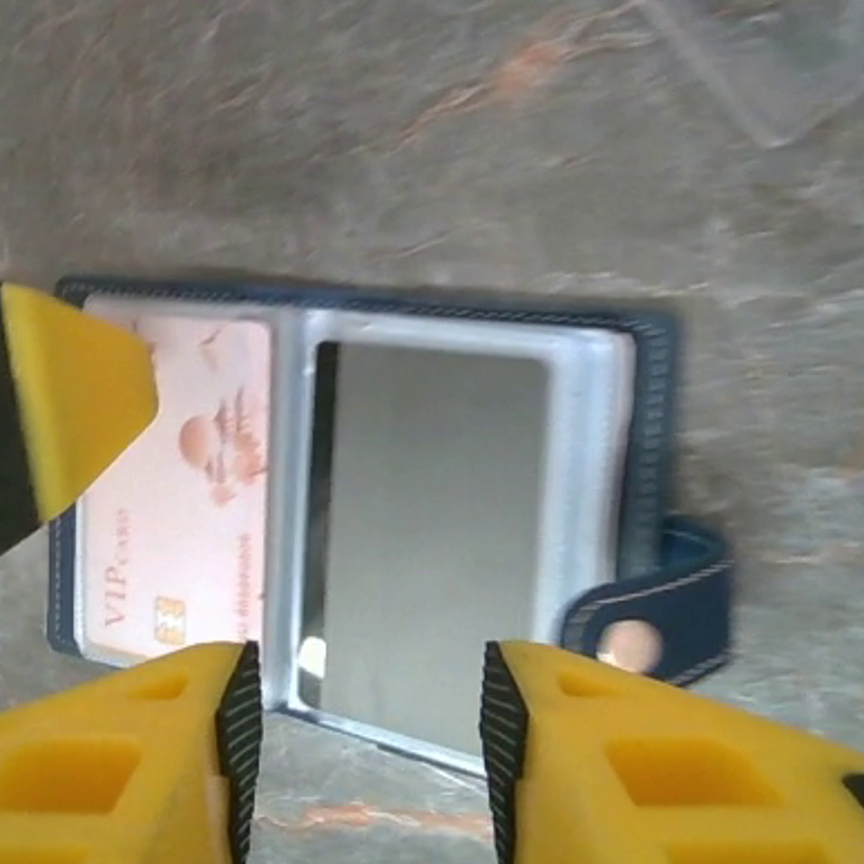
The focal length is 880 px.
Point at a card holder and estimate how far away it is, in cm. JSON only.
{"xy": [371, 481], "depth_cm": 19.2}
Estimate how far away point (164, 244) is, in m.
0.225
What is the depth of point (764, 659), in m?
0.169
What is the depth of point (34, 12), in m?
0.239
